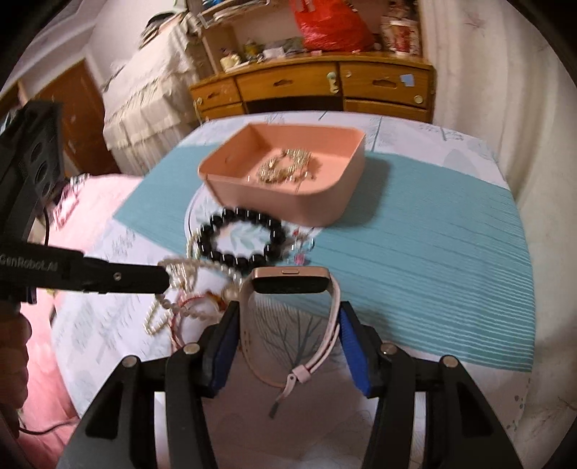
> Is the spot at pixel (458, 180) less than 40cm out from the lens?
yes
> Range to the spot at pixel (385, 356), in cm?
Estimated at 6.8cm.
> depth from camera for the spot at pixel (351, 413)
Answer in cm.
11.4cm or so.
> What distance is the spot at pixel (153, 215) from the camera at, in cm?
Looks like 29.5cm.
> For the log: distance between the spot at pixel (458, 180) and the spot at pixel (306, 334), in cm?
About 25.2cm apart.
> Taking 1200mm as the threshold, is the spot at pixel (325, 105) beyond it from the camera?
no
